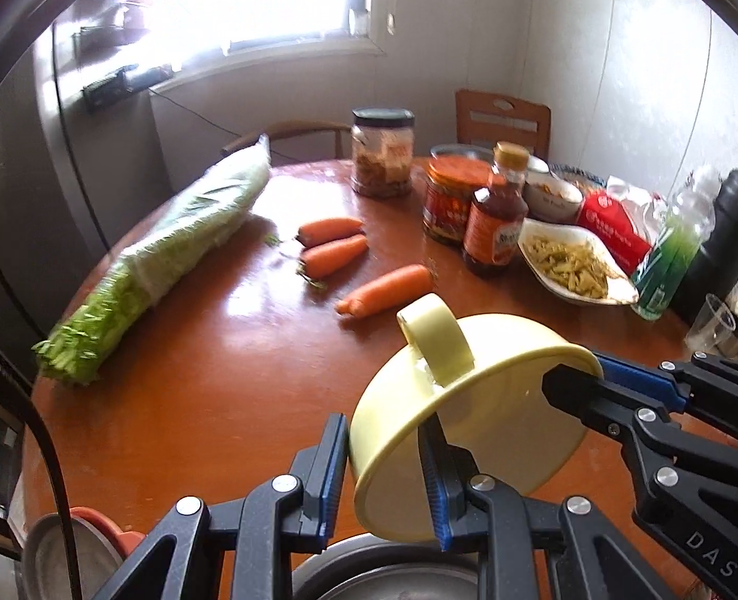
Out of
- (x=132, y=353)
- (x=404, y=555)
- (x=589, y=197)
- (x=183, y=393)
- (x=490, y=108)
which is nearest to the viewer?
(x=404, y=555)

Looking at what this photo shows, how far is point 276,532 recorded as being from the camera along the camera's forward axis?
0.184 feet

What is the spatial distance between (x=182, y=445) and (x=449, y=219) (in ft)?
1.238

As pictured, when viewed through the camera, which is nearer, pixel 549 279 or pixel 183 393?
pixel 183 393

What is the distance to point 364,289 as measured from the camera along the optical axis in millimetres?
304

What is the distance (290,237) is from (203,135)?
1.030m

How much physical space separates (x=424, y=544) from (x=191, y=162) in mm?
1427

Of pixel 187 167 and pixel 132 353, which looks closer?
pixel 132 353

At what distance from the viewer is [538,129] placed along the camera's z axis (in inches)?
40.57

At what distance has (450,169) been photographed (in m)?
0.369

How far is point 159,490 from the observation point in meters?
0.182

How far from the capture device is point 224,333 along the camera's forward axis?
0.981 feet

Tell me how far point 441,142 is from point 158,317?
131.8cm

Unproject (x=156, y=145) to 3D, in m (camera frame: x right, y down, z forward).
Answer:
(-0.836, -0.638, 0.959)

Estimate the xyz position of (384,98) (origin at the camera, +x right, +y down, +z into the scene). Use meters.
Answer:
(0.051, -0.822, 1.124)

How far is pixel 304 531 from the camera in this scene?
2.38 inches

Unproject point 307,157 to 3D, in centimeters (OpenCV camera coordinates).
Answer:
(-25.2, -58.7, 121.3)

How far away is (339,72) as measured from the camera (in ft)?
3.345

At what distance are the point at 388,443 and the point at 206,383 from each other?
9.27 inches

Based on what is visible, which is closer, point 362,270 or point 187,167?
point 362,270

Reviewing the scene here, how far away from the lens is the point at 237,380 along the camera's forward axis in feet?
0.855

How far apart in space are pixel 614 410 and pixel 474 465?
57 mm

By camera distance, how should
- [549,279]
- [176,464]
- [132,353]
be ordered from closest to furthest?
[176,464] < [132,353] < [549,279]
